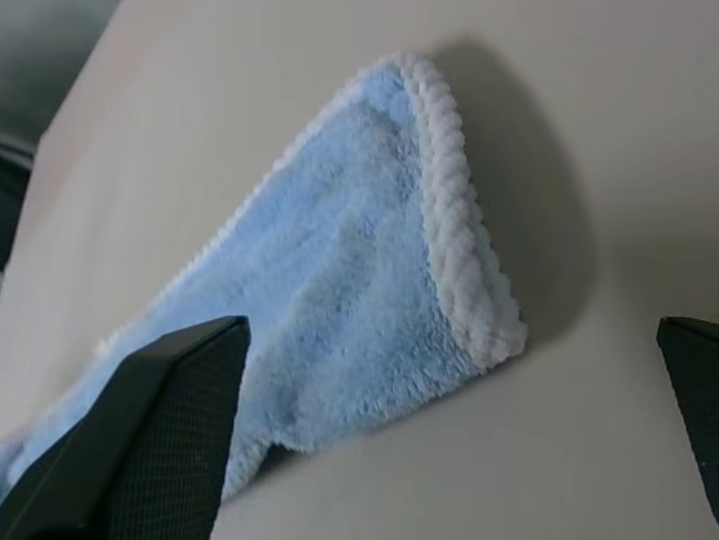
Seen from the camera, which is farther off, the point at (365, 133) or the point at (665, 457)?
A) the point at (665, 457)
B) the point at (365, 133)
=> B
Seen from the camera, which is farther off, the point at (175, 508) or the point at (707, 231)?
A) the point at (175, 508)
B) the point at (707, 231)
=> B
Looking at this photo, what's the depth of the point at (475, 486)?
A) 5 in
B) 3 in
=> A
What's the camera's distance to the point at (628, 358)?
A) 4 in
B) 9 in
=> A
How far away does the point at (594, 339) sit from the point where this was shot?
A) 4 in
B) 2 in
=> A
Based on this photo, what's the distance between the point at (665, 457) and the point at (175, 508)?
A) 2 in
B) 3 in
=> B
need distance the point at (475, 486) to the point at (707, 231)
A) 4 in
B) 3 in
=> B
